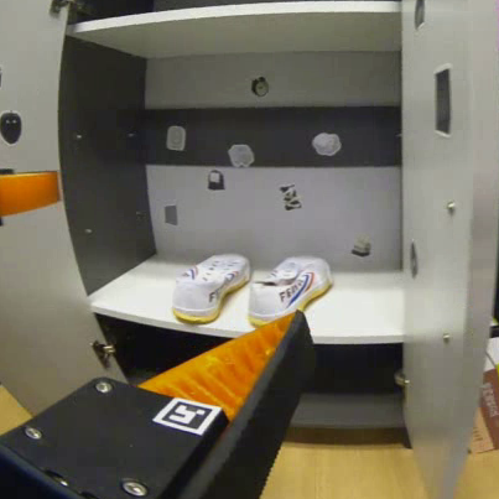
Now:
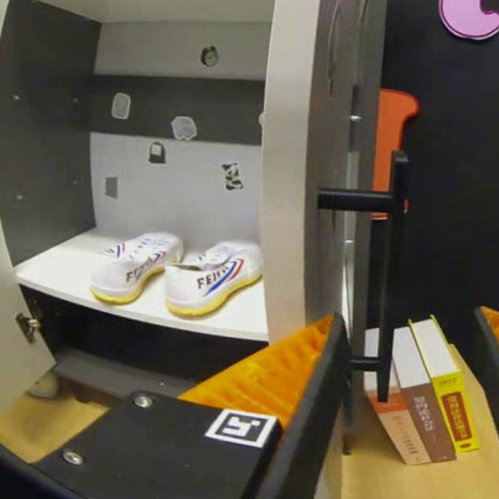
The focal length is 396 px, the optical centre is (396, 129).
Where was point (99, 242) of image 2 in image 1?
[165, 267]
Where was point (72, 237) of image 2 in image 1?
[136, 265]
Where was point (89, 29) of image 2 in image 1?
[136, 65]
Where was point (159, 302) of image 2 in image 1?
[241, 318]
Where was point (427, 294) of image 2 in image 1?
hidden
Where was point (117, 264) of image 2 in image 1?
[197, 286]
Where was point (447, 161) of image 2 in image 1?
hidden
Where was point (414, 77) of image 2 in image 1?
hidden
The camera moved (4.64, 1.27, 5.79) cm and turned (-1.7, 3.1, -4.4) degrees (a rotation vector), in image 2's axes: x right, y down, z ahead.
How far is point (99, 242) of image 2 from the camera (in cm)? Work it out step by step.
Match in image 1: (165, 267)
Lens distortion: too large to triangulate
Depth by eye ≈ 56.0 cm
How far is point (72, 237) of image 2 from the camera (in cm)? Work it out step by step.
Match in image 1: (136, 265)
Lens distortion: too large to triangulate
Depth by eye ≈ 54.1 cm
